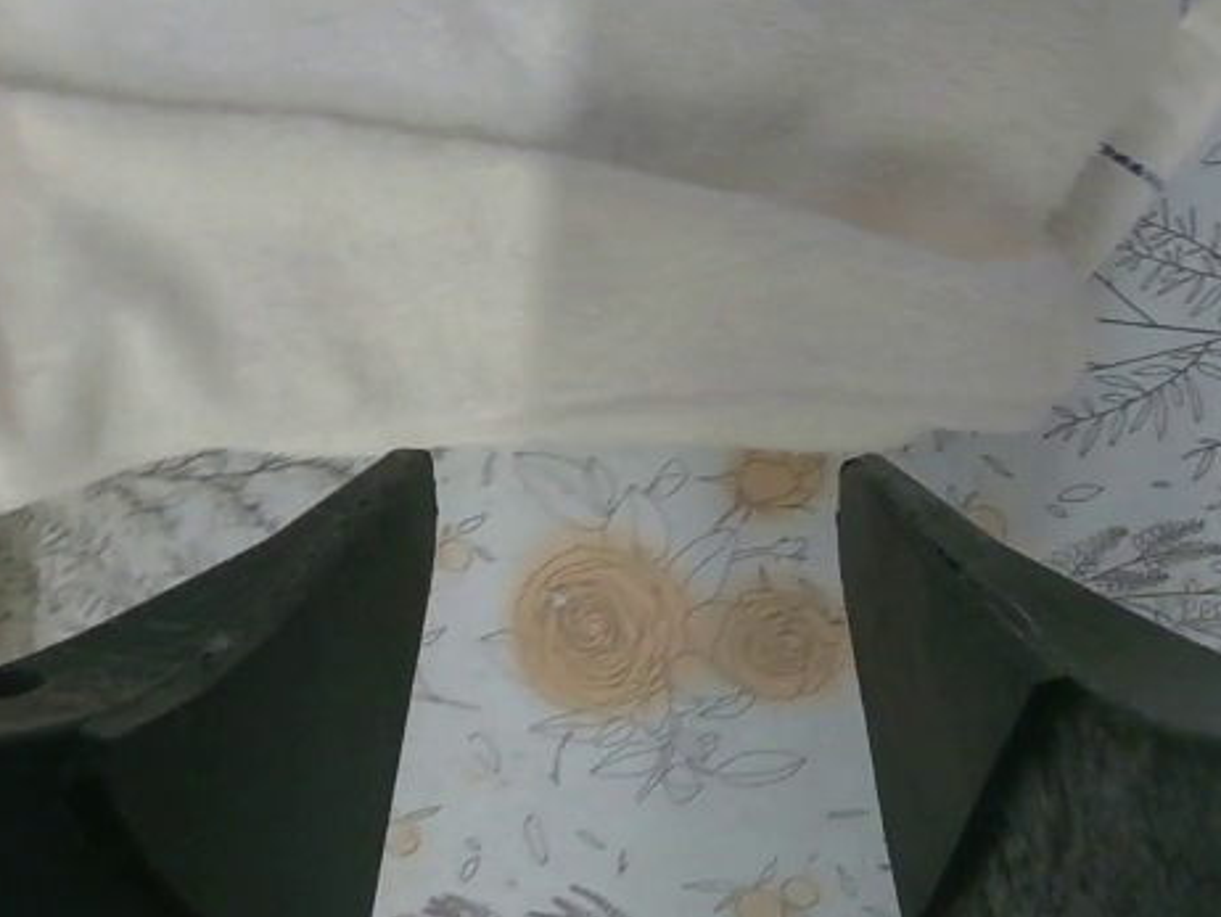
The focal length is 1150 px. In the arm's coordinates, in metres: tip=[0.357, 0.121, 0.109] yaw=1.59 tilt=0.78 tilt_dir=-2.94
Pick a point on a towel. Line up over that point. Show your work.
Towel: pixel (477, 67)
Where the gripper would land: (718, 365)
Gap right in the image ≈ -0.055 m
Gap up in the image ≈ 0.064 m
Image right, in the arm's axes = (cos(yaw), sin(yaw)) = (cos(1.59), sin(1.59)) = (-0.019, 1.000)
Image up, in the arm's axes = (-sin(yaw), cos(yaw)) = (-1.000, -0.019)
Move = gap right × image right + gap up × image up = -0.055 × (-0.019, 1.000) + 0.064 × (-1.000, -0.019) = (-0.063, -0.056) m
Target = tip + move = (0.357, 0.121) + (-0.063, -0.056) = (0.294, 0.065) m
Length of the move = √((-0.063)² + (-0.056)²) = 0.084 m
Lined up before moving (within 0.02 m)? 0.084 ≥ 0.02, so no
